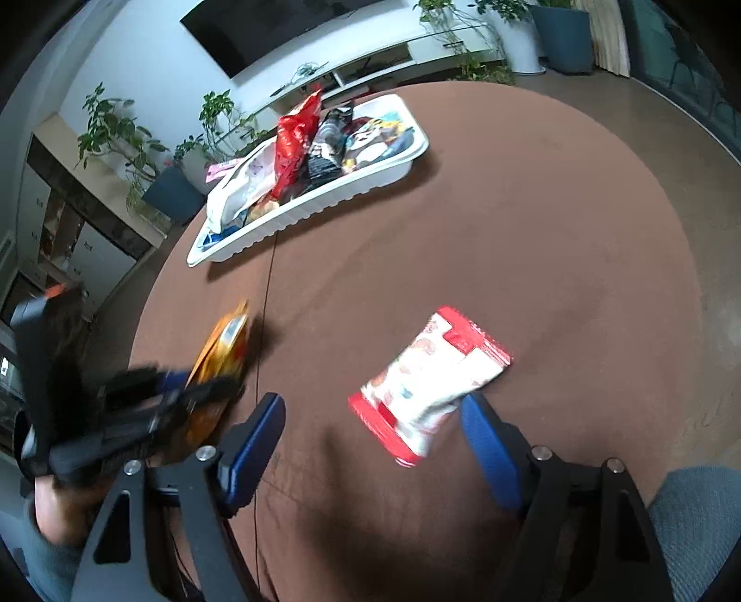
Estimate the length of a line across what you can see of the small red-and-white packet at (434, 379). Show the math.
Actual size ~ 7.7 cm
Edge pixels: (377, 436), (483, 331)
Size in pixels = sqrt((483 - 377)**2 + (436 - 331)**2) = 149 px
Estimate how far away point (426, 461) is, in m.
0.124
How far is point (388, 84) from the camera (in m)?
1.461
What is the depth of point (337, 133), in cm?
24.9
